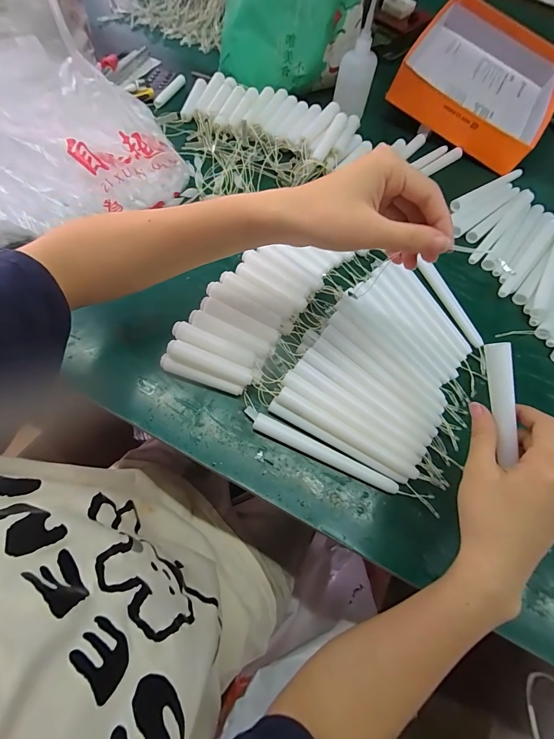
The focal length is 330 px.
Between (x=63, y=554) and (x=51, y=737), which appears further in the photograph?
(x=63, y=554)

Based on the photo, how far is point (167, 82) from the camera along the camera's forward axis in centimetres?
56.7

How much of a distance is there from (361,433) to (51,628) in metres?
0.261

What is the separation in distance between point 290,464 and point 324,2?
592mm

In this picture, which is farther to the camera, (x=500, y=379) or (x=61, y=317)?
(x=61, y=317)

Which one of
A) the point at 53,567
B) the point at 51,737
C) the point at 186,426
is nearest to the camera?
the point at 51,737

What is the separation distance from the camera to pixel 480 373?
376mm

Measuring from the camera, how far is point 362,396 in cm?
33.8

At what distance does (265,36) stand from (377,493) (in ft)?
2.060

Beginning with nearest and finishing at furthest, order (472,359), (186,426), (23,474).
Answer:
(23,474) < (186,426) < (472,359)

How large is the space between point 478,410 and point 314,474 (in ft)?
0.504

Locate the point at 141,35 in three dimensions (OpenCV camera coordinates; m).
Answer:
(-0.259, -0.636, 0.635)

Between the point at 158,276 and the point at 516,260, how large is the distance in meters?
0.450

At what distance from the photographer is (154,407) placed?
1.128 ft

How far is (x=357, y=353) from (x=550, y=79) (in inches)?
26.93

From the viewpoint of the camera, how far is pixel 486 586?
20.9 cm

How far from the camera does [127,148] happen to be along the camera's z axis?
1.415 ft

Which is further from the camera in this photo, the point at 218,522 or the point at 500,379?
the point at 218,522

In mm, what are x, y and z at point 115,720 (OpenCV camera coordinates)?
(-81, 175, 167)

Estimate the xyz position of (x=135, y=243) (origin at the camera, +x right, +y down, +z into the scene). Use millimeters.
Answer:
(-109, -97, 256)

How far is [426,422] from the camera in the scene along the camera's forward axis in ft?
1.095

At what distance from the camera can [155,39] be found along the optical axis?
0.622 meters

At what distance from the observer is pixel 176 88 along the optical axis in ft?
1.852
